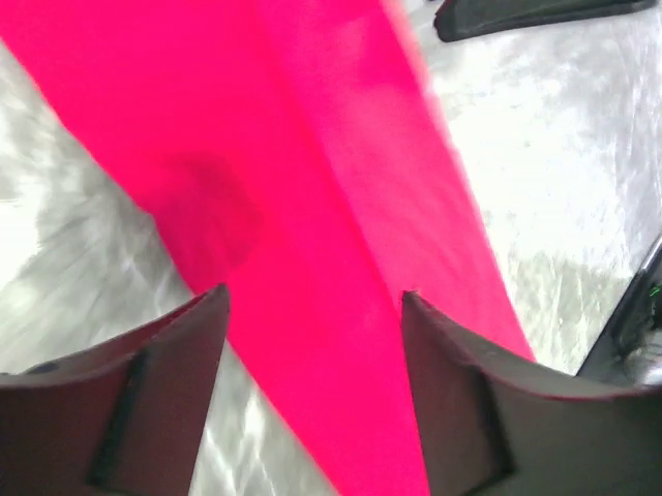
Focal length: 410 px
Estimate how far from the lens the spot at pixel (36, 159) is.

17.7 cm.

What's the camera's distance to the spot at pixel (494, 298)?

35.6 cm.

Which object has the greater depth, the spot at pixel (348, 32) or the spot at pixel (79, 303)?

The spot at pixel (348, 32).

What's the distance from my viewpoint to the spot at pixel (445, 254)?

31.8 cm.

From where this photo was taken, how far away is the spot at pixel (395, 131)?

27.6 cm.

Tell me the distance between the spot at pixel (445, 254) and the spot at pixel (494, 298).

7.8 cm.

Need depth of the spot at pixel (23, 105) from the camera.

17.3 cm.

